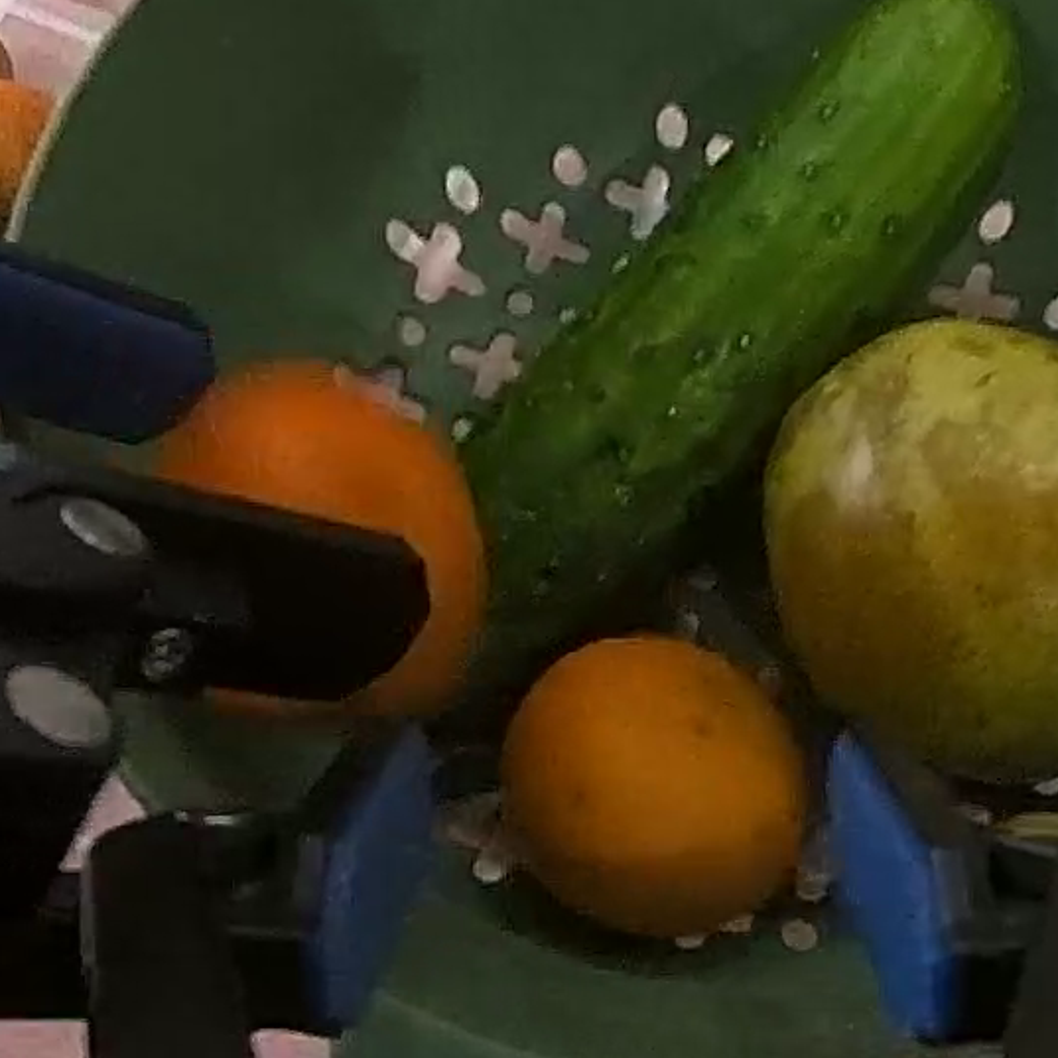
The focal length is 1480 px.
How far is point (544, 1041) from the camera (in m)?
0.136
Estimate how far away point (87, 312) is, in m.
0.161
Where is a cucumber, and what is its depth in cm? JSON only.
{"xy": [804, 245], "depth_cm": 21.8}
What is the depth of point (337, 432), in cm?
17.1
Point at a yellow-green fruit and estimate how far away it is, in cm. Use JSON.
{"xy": [978, 530], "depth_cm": 18.5}
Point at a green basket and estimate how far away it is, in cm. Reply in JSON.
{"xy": [432, 58], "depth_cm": 24.8}
